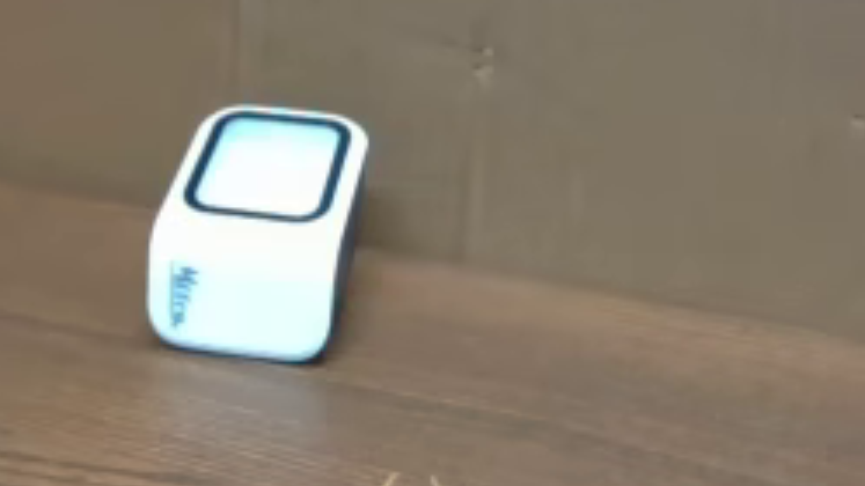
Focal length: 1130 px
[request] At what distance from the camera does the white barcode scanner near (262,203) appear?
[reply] About 54.3 centimeters
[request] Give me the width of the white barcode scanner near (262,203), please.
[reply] About 9.3 centimeters
